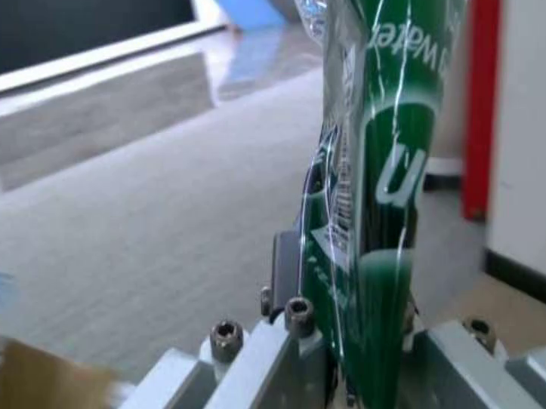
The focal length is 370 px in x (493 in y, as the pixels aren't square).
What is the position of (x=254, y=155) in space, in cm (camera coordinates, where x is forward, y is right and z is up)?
(179.3, -8.8, 17.7)

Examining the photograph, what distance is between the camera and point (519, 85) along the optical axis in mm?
691

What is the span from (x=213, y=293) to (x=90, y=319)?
14.42 inches

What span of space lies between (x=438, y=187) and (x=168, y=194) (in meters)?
1.119

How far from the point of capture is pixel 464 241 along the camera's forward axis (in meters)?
0.963

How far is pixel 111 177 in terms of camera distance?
1.974m

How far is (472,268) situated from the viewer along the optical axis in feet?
2.872

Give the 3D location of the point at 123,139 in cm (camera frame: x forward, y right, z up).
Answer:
(226.1, -89.9, 29.3)

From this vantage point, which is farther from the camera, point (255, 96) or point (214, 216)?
point (255, 96)

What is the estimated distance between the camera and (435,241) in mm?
993

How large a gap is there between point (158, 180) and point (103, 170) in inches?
19.14

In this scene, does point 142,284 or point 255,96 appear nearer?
point 142,284

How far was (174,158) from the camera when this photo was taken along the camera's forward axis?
78.91 inches

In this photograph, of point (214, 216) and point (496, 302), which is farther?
point (214, 216)

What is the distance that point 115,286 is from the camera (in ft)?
3.867

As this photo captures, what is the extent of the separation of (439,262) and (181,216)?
96.2cm

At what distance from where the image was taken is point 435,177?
1261mm

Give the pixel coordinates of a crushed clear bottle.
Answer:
(374, 179)
